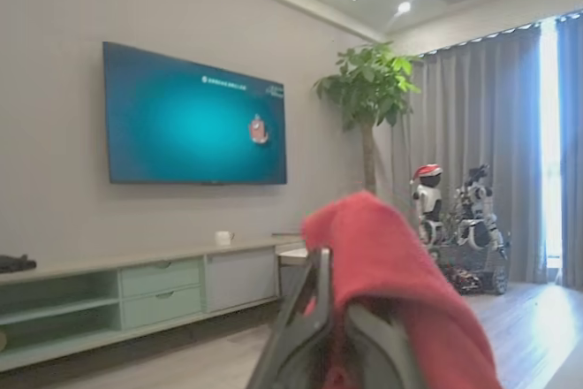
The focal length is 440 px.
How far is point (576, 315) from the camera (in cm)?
258.5
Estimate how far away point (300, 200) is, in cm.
332.5
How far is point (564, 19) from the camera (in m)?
3.325
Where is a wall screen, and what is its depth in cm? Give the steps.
Position in the image: (193, 116)
Opposite edges: (194, 183), (195, 63)
Size in the image = sqrt((195 - 194)**2 + (183 - 63)**2) = 120 px
Actual size ~ 70.5 cm
Depth = focal length * actual size / size in the image = 440 * 70.5 / 120 = 258.5 cm
